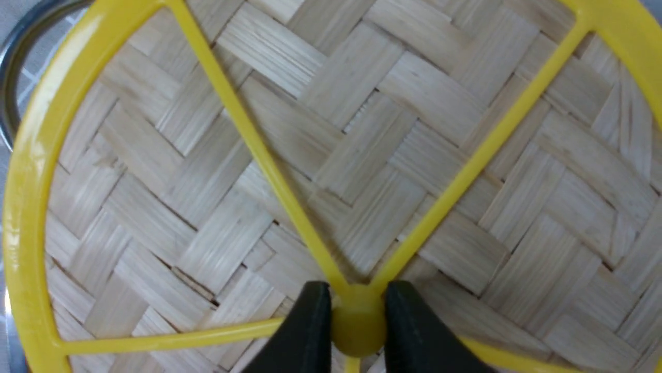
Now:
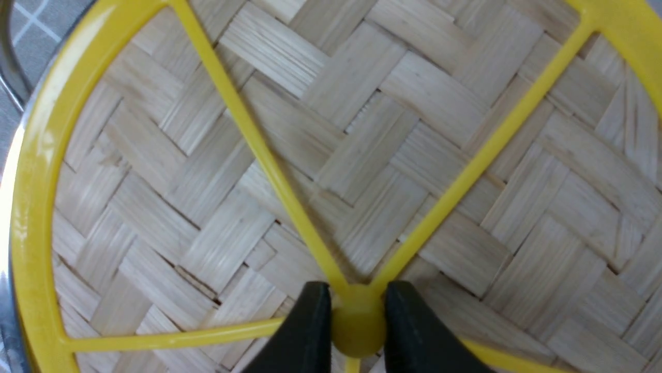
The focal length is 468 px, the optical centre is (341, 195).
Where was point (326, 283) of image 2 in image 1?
on the gripper
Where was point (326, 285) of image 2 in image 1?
on the gripper
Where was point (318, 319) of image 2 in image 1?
on the gripper
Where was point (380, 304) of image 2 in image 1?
on the gripper
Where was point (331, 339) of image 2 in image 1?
on the gripper
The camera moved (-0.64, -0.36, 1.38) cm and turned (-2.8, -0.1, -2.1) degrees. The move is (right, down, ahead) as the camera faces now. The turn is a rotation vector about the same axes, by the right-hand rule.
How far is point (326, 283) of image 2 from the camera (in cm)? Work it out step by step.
Match in image 1: it moves with the camera, so can't triangulate
Depth by eye ≈ 11.5 cm
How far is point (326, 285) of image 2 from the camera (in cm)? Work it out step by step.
Match in image 1: it moves with the camera, so can't triangulate
Depth by eye ≈ 11.4 cm
